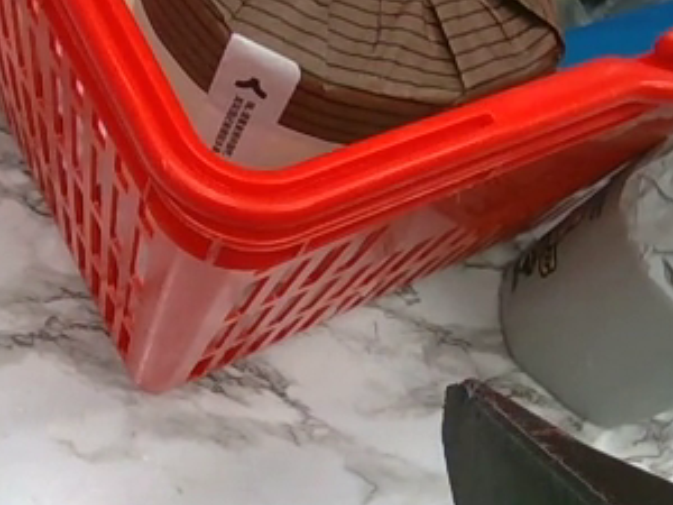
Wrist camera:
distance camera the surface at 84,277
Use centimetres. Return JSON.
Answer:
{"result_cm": 40}
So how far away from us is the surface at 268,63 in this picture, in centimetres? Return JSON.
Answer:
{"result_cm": 22}
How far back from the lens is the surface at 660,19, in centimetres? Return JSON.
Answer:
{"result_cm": 32}
